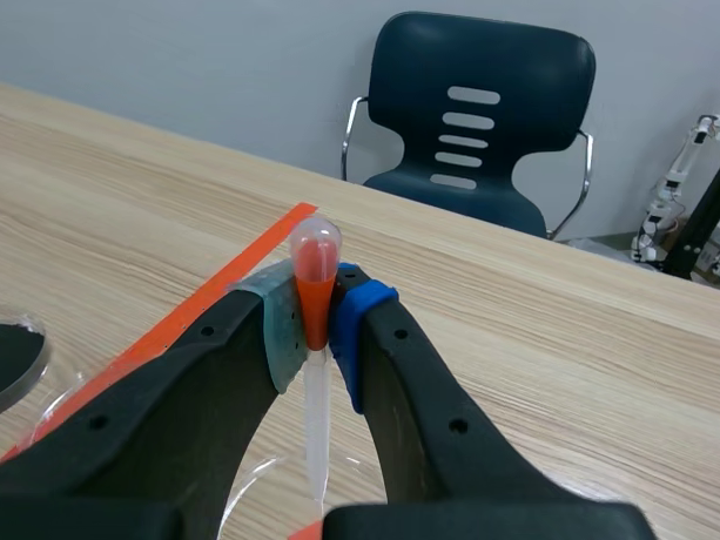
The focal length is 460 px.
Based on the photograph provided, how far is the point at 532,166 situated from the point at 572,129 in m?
0.217

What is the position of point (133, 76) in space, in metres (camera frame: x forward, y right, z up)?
(1.007, -0.501, 0.427)

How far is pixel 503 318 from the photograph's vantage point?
0.350 metres

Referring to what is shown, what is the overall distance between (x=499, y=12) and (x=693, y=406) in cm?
96.1

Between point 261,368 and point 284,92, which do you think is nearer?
point 261,368

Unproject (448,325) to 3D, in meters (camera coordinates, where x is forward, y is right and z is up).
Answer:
(0.339, 0.065, -0.041)

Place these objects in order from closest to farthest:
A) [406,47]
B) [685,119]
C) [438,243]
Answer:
[438,243] → [406,47] → [685,119]

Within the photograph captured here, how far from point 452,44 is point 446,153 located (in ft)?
0.801

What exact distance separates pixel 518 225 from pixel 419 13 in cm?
50.0

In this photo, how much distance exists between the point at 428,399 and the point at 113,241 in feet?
1.242

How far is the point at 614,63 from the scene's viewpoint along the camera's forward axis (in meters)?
1.143

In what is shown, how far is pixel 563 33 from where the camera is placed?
2.946 ft

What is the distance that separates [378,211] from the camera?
17.89 inches

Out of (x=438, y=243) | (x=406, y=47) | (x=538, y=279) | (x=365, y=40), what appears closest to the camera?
(x=538, y=279)

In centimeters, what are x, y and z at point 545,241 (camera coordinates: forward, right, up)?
(44.0, 17.8, 2.8)

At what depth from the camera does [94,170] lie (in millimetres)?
466

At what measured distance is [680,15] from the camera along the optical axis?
42.56 inches

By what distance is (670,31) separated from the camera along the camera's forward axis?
3.616ft

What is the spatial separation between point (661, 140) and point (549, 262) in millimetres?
1200

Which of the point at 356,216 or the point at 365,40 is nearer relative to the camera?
the point at 356,216

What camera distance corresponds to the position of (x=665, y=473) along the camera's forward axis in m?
0.261

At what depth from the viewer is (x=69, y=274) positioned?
1.124ft
